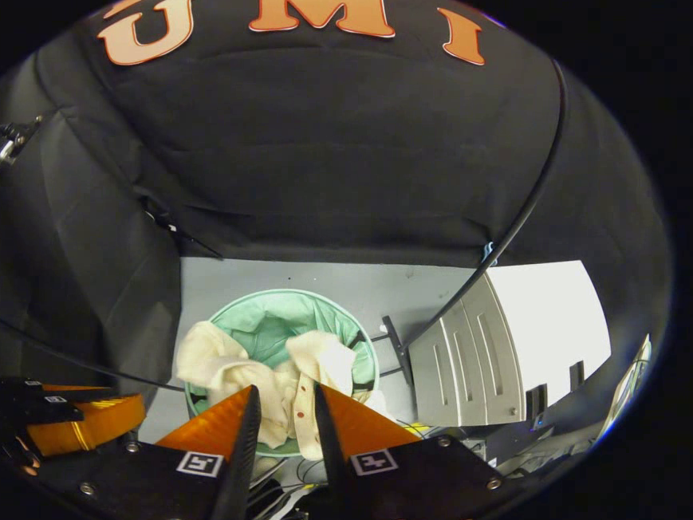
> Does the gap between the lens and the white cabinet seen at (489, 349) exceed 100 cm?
no
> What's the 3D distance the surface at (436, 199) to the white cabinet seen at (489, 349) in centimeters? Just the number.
68.4
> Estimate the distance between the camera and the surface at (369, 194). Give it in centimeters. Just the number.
91.2
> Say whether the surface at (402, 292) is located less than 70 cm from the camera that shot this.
no
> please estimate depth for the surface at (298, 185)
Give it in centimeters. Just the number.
84.6
